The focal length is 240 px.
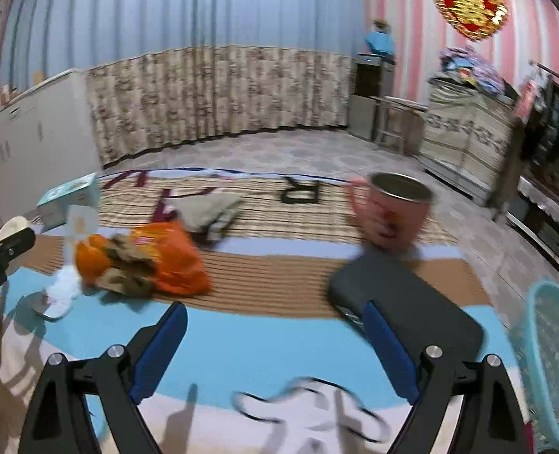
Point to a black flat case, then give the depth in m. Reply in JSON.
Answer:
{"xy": [410, 306], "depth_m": 0.170}

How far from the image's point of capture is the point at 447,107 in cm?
141.8

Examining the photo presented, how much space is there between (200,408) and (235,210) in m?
0.21

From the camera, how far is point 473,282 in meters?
0.21

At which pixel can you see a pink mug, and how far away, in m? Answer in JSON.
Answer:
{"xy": [392, 212], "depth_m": 0.214}

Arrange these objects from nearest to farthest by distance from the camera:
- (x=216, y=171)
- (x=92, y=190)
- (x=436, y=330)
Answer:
1. (x=436, y=330)
2. (x=92, y=190)
3. (x=216, y=171)

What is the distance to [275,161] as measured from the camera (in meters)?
1.78

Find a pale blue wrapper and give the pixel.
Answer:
[60, 287]

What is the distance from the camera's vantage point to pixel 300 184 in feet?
1.20

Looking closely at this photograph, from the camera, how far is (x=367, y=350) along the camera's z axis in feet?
0.52

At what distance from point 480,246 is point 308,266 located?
138.9 centimetres

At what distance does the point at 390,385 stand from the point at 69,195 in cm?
45.2

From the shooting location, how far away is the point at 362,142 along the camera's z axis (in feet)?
7.85

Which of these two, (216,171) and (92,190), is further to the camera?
(216,171)

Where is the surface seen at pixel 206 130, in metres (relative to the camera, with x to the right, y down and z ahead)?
(-0.706, -0.948, 2.151)

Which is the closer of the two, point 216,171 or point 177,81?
point 216,171

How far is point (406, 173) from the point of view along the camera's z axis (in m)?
1.79

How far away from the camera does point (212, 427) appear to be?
10.6 centimetres

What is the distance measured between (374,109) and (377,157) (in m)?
0.70

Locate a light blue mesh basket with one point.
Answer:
(554, 365)

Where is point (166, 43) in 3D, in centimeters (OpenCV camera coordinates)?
(-96.5, -161.3, 146.0)
